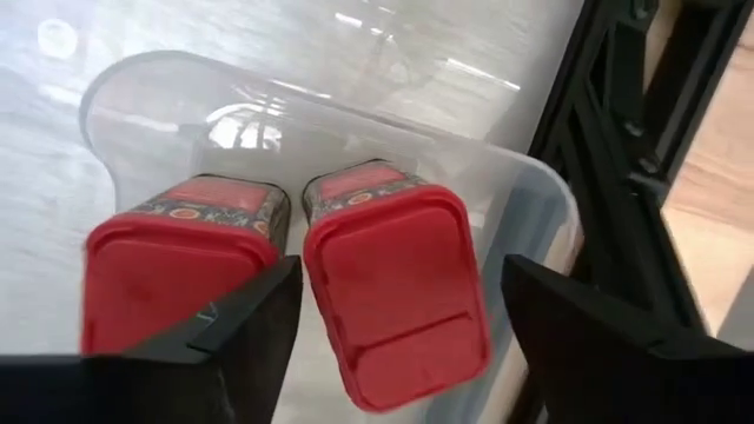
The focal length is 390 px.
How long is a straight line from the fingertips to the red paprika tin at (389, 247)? Approximately 1.2 cm
